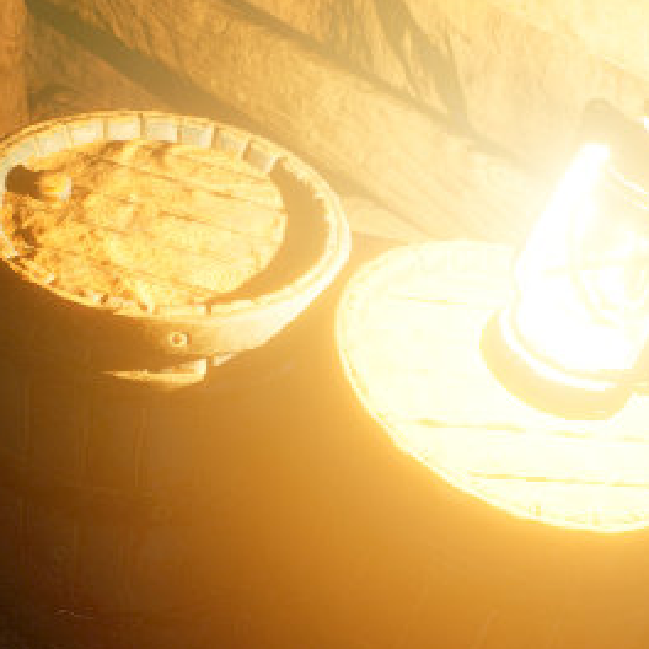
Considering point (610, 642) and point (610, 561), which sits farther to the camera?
point (610, 642)

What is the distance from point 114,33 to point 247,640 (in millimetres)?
1803

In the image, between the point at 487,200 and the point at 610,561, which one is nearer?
the point at 610,561

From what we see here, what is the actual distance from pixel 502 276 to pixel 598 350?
0.29m

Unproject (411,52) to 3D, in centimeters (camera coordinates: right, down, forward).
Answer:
(26, -79, 229)

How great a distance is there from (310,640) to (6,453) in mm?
540

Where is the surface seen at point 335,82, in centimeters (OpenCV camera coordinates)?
(3, -58, 190)

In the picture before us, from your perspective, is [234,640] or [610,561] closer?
[610,561]

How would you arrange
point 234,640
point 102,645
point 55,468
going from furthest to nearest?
1. point 102,645
2. point 234,640
3. point 55,468

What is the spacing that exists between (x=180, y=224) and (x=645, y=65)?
2.96 feet

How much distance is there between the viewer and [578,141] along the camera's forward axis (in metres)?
1.04

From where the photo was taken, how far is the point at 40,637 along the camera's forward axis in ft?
5.23

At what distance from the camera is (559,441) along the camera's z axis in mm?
1078

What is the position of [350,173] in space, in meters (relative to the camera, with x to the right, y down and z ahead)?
(0.07, -0.38, 1.99)

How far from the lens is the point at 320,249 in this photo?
1257mm

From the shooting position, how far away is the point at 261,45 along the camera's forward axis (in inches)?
78.9

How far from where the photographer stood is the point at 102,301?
1052mm

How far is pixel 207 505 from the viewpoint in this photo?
125cm

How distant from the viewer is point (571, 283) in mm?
1140

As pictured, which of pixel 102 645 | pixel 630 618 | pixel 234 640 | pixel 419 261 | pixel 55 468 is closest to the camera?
pixel 630 618

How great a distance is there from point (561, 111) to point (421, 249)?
0.98m

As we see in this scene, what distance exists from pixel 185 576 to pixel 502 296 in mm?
726

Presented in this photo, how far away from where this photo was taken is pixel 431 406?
108 cm
